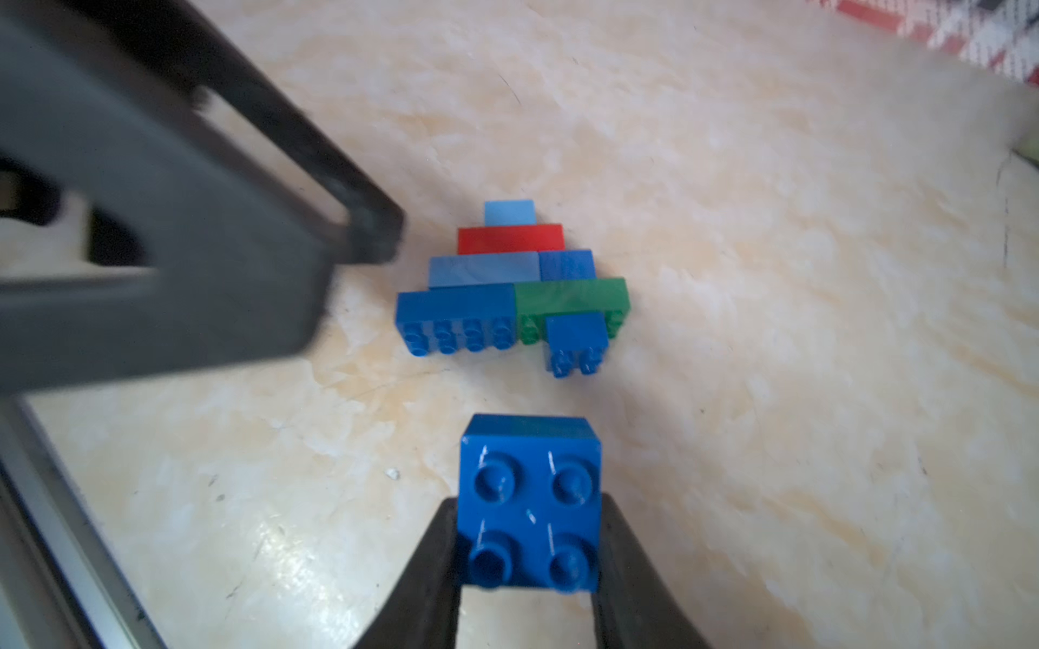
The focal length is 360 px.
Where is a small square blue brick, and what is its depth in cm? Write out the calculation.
Location: (503, 212)
Edge pixels: (484, 214), (534, 212)
Size in pixels = √((534 − 484)² + (214 − 212)²) = 50 px
Physical size ≈ 3.2 cm
Depth = focal length × physical size / size in pixels = 360 × 3.2 / 50 = 23.0 cm
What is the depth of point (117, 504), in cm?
18.1
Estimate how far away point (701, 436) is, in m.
0.20
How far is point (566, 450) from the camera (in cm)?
8.3
